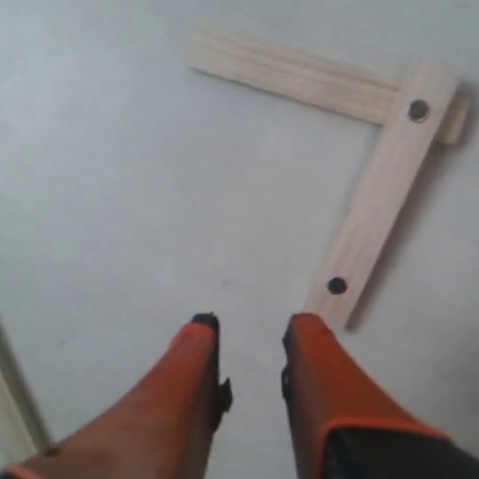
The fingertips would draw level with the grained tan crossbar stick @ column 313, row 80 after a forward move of 9 cm.
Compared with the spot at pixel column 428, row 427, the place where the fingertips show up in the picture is higher.
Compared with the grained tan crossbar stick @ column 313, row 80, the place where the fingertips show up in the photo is lower.
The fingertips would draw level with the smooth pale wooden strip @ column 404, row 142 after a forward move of 8 cm.
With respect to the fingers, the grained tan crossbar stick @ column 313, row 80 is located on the right.
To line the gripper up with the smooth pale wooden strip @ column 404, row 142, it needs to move 6 cm to the right.
